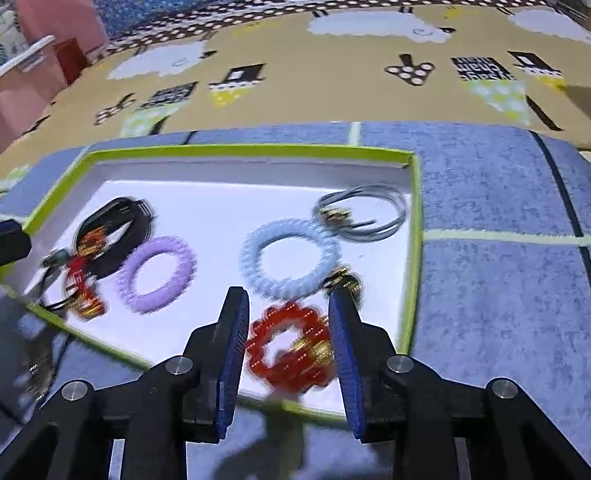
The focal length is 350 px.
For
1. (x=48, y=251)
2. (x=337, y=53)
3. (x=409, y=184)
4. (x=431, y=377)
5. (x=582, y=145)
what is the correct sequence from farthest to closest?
(x=337, y=53)
(x=582, y=145)
(x=48, y=251)
(x=409, y=184)
(x=431, y=377)

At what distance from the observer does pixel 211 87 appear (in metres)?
0.565

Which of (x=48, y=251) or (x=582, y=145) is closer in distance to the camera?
(x=48, y=251)

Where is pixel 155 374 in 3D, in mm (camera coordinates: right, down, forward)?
(-33, 33, 75)

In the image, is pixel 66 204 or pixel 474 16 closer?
pixel 66 204

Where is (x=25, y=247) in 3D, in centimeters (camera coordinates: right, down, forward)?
(-16.1, 0.8, 16.5)

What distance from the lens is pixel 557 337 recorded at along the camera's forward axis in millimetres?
136

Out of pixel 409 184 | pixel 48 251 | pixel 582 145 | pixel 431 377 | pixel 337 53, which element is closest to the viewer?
pixel 431 377

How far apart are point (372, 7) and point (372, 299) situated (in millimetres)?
934

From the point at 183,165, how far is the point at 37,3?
5.235 ft

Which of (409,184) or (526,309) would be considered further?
(409,184)

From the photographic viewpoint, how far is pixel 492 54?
501 millimetres

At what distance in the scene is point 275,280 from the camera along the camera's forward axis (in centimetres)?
18.5

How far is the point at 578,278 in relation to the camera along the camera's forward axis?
0.151 meters

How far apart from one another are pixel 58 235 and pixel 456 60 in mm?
621

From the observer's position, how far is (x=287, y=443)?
0.446 ft

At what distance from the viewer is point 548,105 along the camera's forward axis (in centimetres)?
37.0

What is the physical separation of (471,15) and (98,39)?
1402 mm

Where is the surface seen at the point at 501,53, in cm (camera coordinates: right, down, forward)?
(39.0, -33.7, 50.1)

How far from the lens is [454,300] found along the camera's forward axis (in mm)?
165

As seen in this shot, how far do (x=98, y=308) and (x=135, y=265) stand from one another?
0.039 meters

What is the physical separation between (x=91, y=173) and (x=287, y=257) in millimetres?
214

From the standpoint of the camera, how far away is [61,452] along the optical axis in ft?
0.156
